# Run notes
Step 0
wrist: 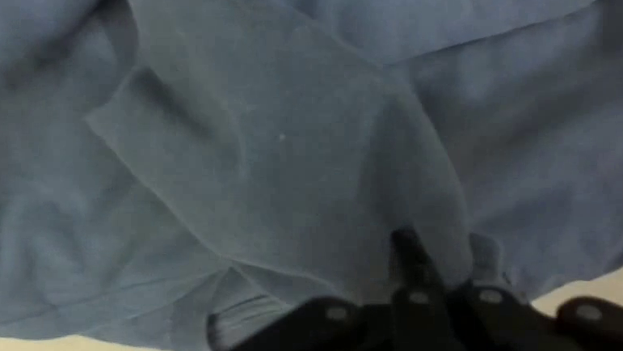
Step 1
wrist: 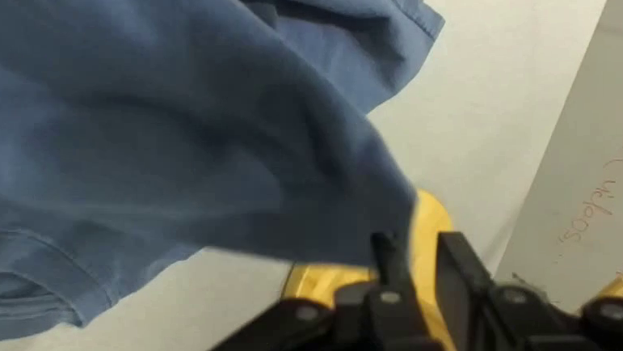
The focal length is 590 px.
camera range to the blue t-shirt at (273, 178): 22.3 centimetres.
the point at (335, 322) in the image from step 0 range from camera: 11.6 centimetres.
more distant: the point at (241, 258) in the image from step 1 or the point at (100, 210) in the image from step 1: The point at (241, 258) in the image from step 1.
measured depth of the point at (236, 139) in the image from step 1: 22.4 centimetres.
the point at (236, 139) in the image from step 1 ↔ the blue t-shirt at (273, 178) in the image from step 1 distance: 2.1 centimetres.
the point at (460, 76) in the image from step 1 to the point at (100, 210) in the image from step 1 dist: 27.0 centimetres.
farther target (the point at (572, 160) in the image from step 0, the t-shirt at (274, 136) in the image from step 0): The point at (572, 160) in the image from step 0.
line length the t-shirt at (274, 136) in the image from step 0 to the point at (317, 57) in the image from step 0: 2.8 centimetres.
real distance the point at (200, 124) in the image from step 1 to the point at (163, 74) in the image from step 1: 2.4 centimetres.
